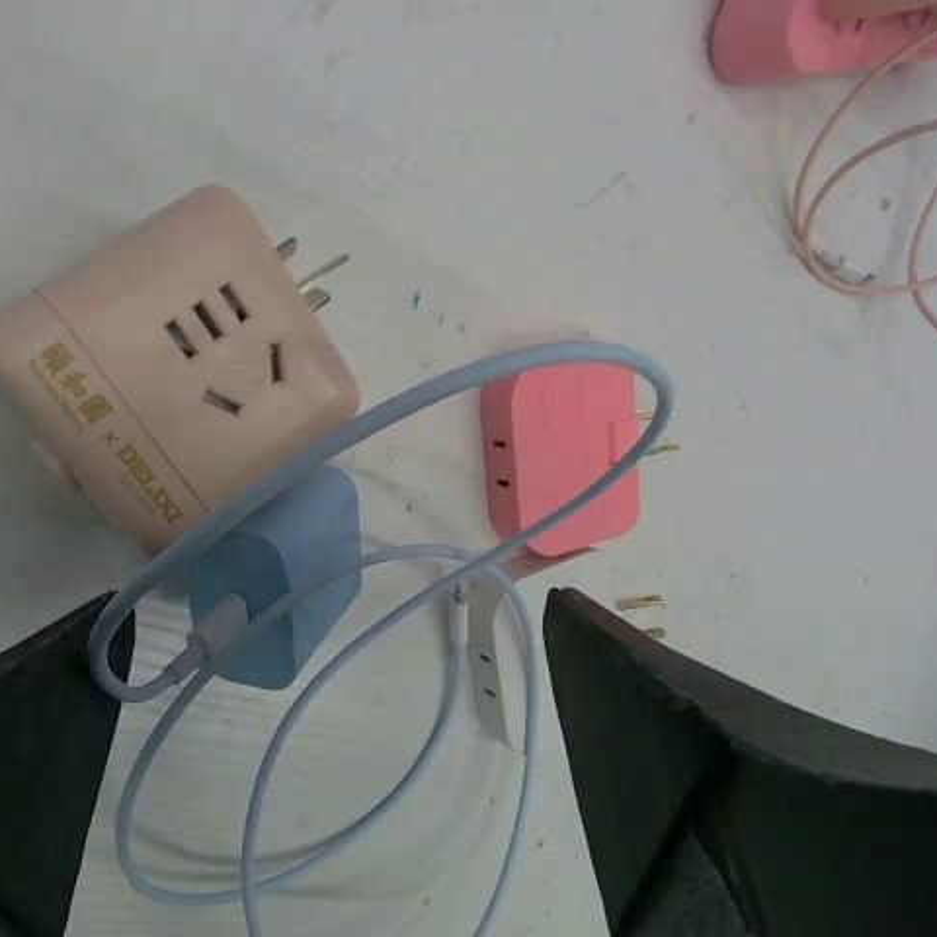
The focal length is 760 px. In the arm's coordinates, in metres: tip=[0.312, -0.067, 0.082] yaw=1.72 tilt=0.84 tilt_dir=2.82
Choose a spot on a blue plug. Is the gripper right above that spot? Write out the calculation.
Blue plug: at (307, 535)
Spot straight below the gripper: (316, 585)
Offset right in the image ~ 0.000 m
Offset up in the image ~ 0.010 m
Image right, in the arm's axes = (cos(yaw), sin(yaw)) = (cos(1.72), sin(1.72)) = (-0.149, 0.989)
Image up, in the arm's axes = (-sin(yaw), cos(yaw)) = (-0.989, -0.149)
Move = offset right * image right + offset up * image up = 0.000 * (-0.149, 0.989) + 0.010 * (-0.989, -0.149) = (-0.010, -0.001) m
Goal = tip + move = (0.312, -0.067) + (-0.010, -0.001) = (0.302, -0.068) m
Distance to move = sqrt((-0.010)**2 + (-0.001)**2) = 0.010 m
Lined up (within 0.02 m)? 0.010 < 0.02, so yes
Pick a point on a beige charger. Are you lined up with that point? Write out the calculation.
Beige charger: at (168, 369)
Spot straight below the gripper: (316, 585)
Offset right in the image ~ -0.029 m
Offset up in the image ~ 0.044 m
Image right, in the arm's axes = (cos(yaw), sin(yaw)) = (cos(1.72), sin(1.72)) = (-0.149, 0.989)
Image up, in the arm's axes = (-sin(yaw), cos(yaw)) = (-0.989, -0.149)
Move = offset right * image right + offset up * image up = -0.029 * (-0.149, 0.989) + 0.044 * (-0.989, -0.149) = (-0.039, -0.035) m
Goal = tip + move = (0.312, -0.067) + (-0.039, -0.035) = (0.273, -0.102) m
Distance to move = sqrt((-0.039)**2 + (-0.035)**2) = 0.052 m
Lined up (within 0.02 m)? 0.052 >= 0.02, so no
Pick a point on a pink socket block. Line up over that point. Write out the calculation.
Pink socket block: at (764, 40)
Spot straight below the gripper: (316, 585)
Offset right in the image ~ 0.181 m
Offset up in the image ~ 0.159 m
Image right, in the arm's axes = (cos(yaw), sin(yaw)) = (cos(1.72), sin(1.72)) = (-0.149, 0.989)
Image up, in the arm's axes = (-sin(yaw), cos(yaw)) = (-0.989, -0.149)
Move = offset right * image right + offset up * image up = 0.181 * (-0.149, 0.989) + 0.159 * (-0.989, -0.149) = (-0.184, 0.155) m
Goal = tip + move = (0.312, -0.067) + (-0.184, 0.155) = (0.128, 0.088) m
Distance to move = sqrt((-0.184)**2 + 0.155**2) = 0.241 m
Lined up already (within 0.02 m)? 0.241 >= 0.02, so no
